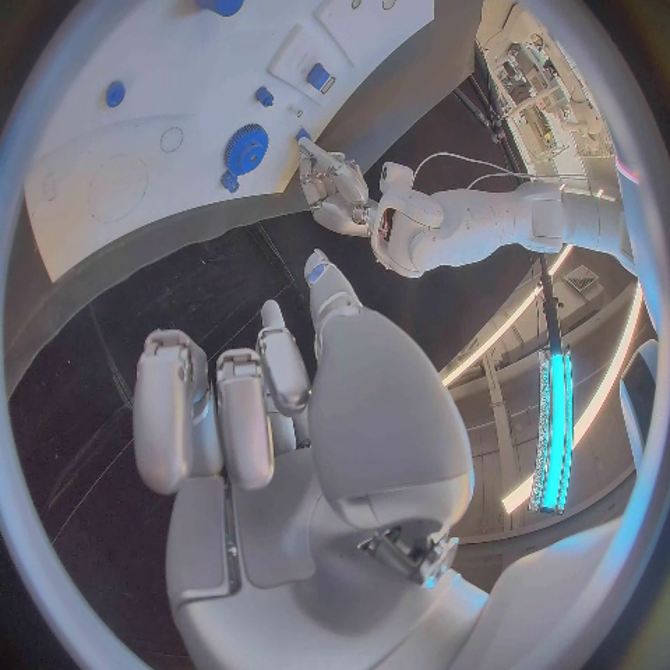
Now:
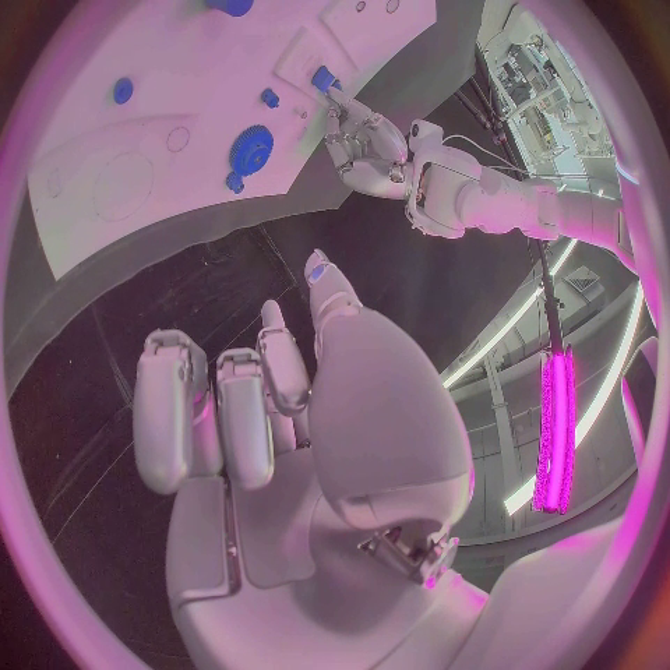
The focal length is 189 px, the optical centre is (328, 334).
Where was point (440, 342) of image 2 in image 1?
[439, 341]
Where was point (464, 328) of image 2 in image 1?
[462, 327]
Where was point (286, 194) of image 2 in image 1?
[283, 193]
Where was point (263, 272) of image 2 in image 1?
[261, 271]
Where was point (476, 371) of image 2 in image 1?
[475, 370]
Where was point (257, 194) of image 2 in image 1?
[254, 193]
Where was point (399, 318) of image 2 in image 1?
[398, 317]
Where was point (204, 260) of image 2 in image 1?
[201, 259]
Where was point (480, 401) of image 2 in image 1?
[479, 399]
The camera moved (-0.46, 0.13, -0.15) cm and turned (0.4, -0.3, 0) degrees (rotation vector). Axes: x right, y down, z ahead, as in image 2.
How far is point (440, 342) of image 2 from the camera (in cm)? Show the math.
In image 1: (439, 341)
Lens distortion: too large to triangulate
Estimated depth ≈ 100.4 cm
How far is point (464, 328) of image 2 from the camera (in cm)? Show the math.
In image 1: (462, 327)
Lens distortion: too large to triangulate
Estimated depth ≈ 92.5 cm
